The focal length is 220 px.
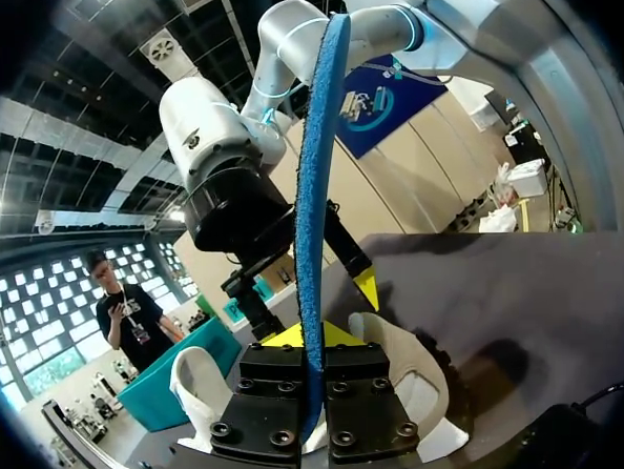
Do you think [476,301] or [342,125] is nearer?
[476,301]

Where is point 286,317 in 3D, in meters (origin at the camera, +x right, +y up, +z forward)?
(-0.085, -0.270, 0.691)

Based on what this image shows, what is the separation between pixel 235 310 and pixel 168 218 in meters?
6.700

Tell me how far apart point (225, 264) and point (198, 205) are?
2505 millimetres

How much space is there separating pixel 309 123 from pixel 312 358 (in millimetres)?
84

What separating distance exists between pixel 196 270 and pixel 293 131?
77.29 inches

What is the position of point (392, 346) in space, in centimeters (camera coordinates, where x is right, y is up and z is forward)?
(4.1, -5.7, 9.8)

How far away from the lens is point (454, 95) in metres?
1.836

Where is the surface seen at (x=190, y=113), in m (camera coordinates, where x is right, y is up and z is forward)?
(-0.141, 0.141, 0.201)

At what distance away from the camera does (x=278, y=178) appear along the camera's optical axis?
220.2 centimetres

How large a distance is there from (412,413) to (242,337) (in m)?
0.843

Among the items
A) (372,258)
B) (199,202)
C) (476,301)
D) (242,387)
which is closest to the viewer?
(242,387)

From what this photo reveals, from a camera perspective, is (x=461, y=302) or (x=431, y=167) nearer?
(x=461, y=302)

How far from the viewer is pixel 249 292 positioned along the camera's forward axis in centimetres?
20.4

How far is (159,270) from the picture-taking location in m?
6.206

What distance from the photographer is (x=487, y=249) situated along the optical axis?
0.820 feet

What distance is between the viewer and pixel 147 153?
4.120 m

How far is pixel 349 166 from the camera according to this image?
2.037 meters

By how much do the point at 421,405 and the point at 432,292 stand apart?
0.760ft

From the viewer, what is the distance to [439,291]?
10.53 inches

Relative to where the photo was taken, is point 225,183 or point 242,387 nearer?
point 242,387

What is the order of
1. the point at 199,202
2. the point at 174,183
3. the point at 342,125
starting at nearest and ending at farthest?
the point at 199,202
the point at 342,125
the point at 174,183

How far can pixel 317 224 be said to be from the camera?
6.8 cm
